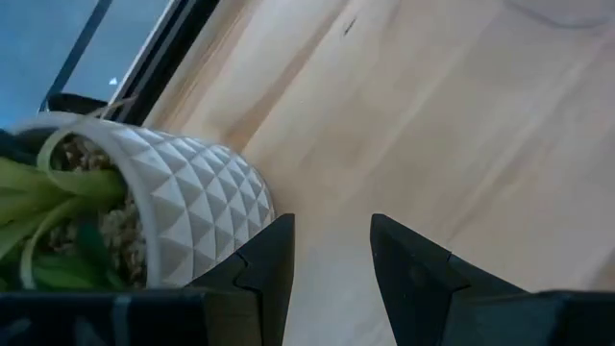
Q1. Which is closest to the camera between point (230, 61) and point (96, 30)?
Options: point (96, 30) | point (230, 61)
A1. point (230, 61)

Q2. Give me the depth of point (331, 276).
Options: 221 mm | 397 mm
A2. 221 mm

Q3. So how far away from us is point (205, 241) in this picture?
Options: 592 mm | 69 mm | 142 mm | 290 mm
A3. 142 mm

Q4. Is point (259, 279) farther from the camera than point (368, 229)?
Options: No | Yes
A4. No

Q5. What distance is point (345, 217) from the camera at?
Options: 480 mm | 219 mm | 100 mm | 45 mm
A5. 219 mm

Q6. Point (259, 279) is how far from point (205, 241)?
Options: 88 mm | 139 mm
A6. 88 mm

